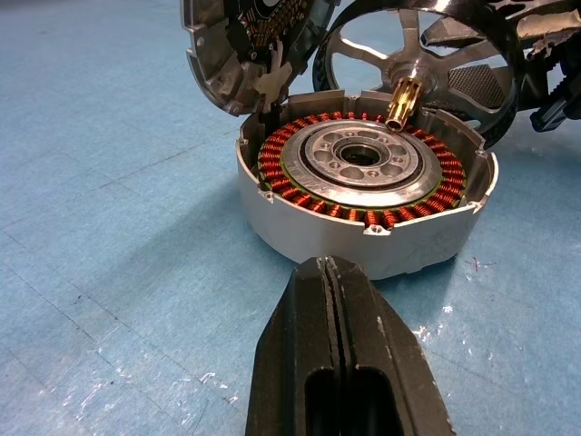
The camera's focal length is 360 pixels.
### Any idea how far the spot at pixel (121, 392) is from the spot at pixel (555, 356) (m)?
0.129

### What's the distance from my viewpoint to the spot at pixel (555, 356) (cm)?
11.0

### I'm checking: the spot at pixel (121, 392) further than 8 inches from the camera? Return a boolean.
False

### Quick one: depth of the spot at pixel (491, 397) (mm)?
101

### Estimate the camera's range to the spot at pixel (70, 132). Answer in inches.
7.8

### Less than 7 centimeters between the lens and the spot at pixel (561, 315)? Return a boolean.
False

